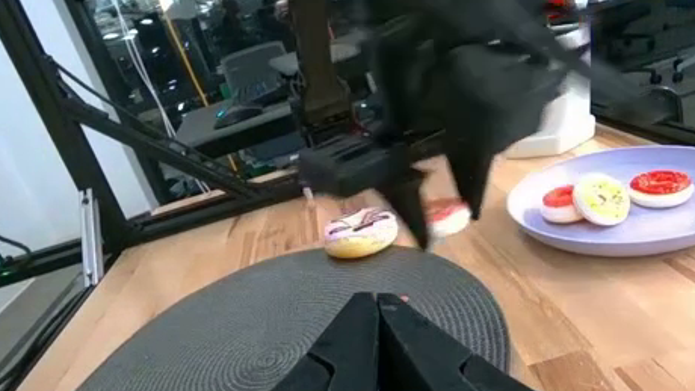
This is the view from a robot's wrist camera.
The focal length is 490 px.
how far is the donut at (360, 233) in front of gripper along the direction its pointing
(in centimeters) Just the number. 36.6
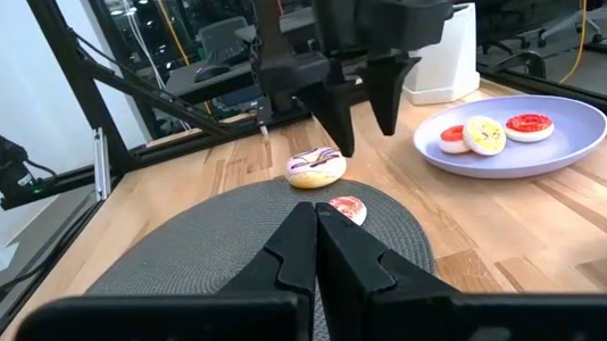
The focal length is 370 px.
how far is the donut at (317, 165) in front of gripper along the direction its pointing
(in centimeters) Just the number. 34.4
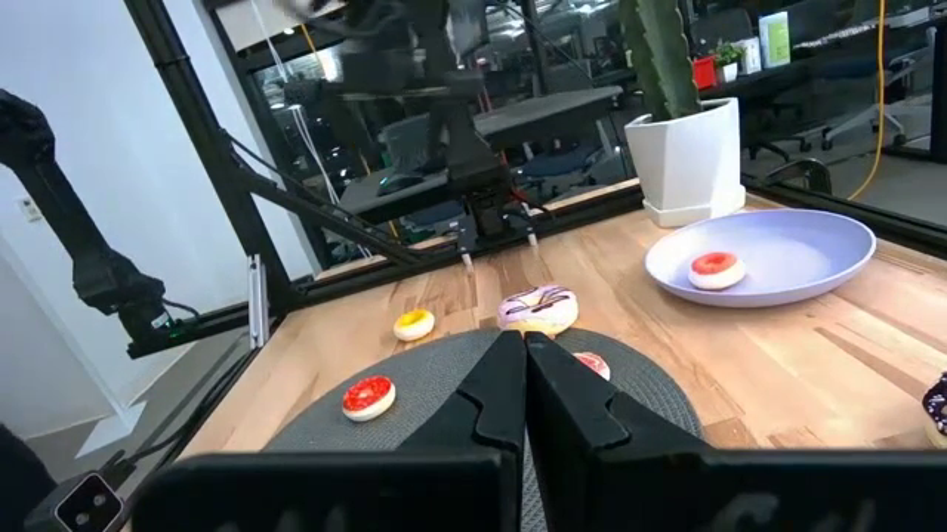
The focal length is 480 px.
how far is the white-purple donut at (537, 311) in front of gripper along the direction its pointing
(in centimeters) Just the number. 33.1
